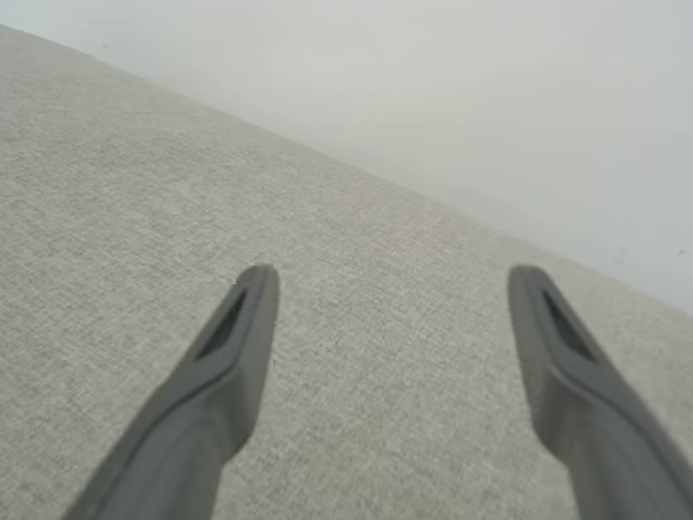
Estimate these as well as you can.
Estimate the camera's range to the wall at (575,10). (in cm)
Somewhere near 42.7 centimetres.
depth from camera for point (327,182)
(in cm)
Approximately 33.4 centimetres.
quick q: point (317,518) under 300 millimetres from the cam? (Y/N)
Y
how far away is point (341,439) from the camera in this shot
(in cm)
Close to 16.8 centimetres.
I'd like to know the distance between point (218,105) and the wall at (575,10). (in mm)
Roughly 393 millimetres in a straight line.
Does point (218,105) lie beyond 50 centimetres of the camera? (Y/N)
Y
